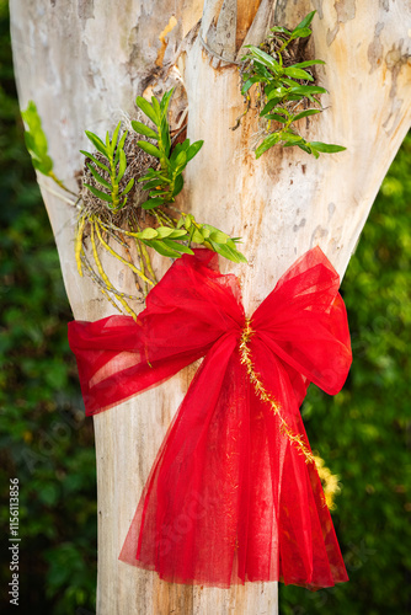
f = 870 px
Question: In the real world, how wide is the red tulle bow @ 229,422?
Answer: About 41cm.

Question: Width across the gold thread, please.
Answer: About 2cm.

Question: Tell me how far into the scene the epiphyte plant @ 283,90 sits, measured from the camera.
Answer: About 136cm.

